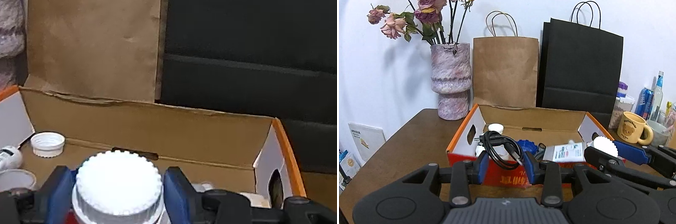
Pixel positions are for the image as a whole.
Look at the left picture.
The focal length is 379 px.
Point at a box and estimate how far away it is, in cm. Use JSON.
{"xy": [168, 120], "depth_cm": 44.7}
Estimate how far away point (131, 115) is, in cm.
45.8
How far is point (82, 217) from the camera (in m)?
0.141
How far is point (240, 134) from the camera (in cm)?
42.7
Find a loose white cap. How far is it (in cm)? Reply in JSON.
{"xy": [46, 143], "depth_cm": 45.3}
